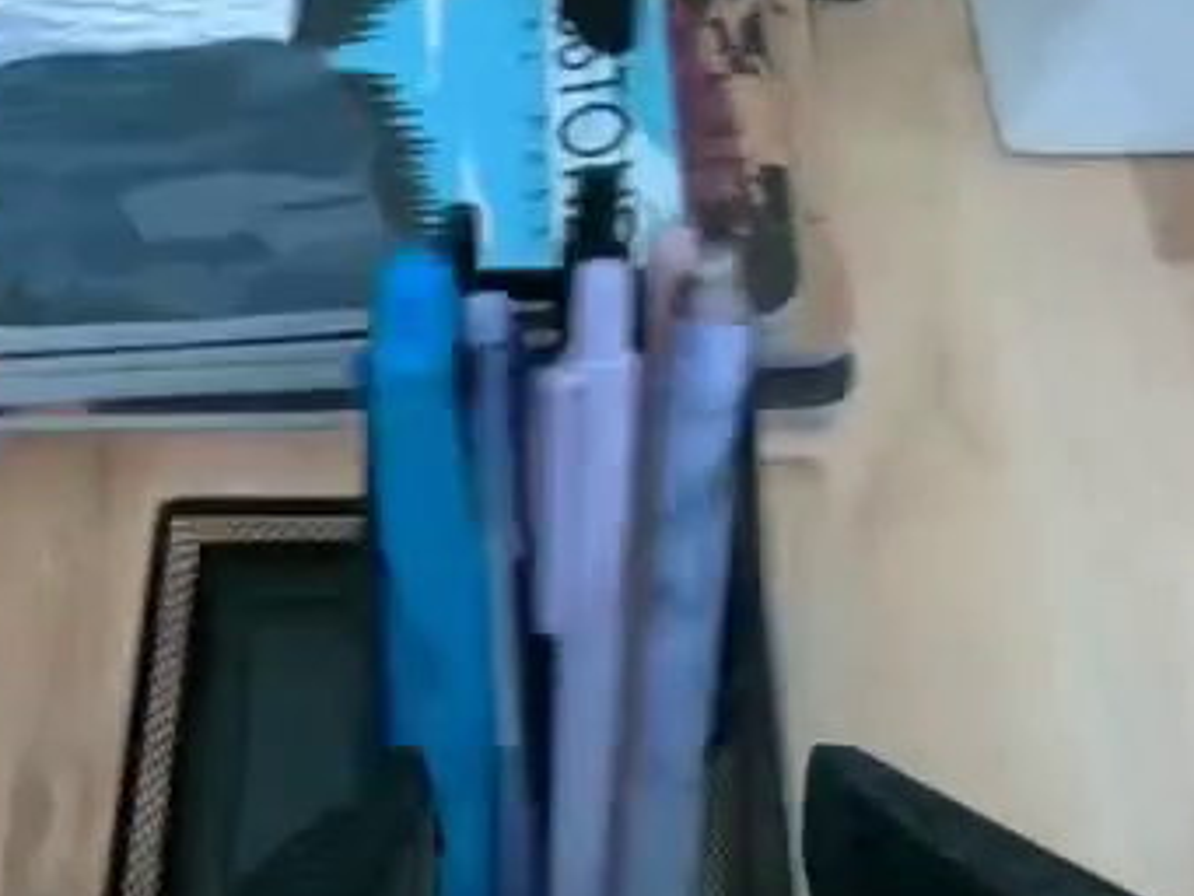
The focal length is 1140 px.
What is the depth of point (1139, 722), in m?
0.24
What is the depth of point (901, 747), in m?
0.24
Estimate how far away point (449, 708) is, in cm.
14.8
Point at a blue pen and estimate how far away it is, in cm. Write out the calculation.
Location: (425, 509)
Opposite edges: (385, 646), (487, 639)
Apparent size = √((487 − 385)² + (646 − 639)²) = 102 px
Physical size ≈ 1.3 cm
Depth = focal length × physical size ÷ apparent size = 1140 × 1.3 ÷ 102 = 14.5 cm
